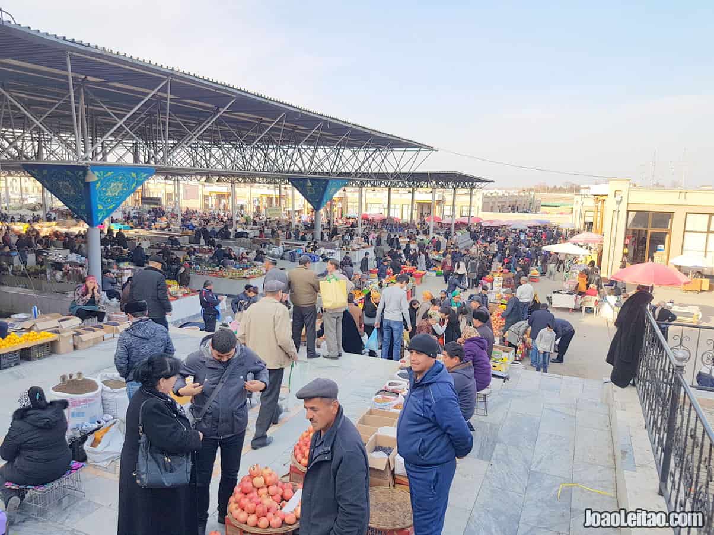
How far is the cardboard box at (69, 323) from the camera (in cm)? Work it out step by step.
Opposite edges: (58, 322), (82, 322)
True size ≈ 36.2 cm
Apparent size = 82 − 58 = 24 px
Focal length ≈ 500 px
Depth = focal length × true size / apparent size = 500 × 36.2 / 24 = 754.2 cm
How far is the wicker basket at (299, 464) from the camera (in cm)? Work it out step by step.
Opposite edges: (291, 454), (305, 472)
True size ≈ 16.9 cm
Apparent size = √((305 − 291)² + (472 − 454)²) = 23 px
Depth = focal length × true size / apparent size = 500 × 16.9 / 23 = 367.4 cm
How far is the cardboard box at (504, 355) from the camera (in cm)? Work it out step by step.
Opposite edges: (491, 354), (514, 354)
True size ≈ 36.6 cm
Apparent size = 514 − 491 = 23 px
Depth = focal length × true size / apparent size = 500 × 36.6 / 23 = 795.7 cm
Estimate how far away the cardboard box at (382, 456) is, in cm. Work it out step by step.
Opposite edges: (380, 434), (380, 486)
True size ≈ 39.6 cm
Apparent size = 486 − 434 = 52 px
Depth = focal length × true size / apparent size = 500 × 39.6 / 52 = 380.8 cm
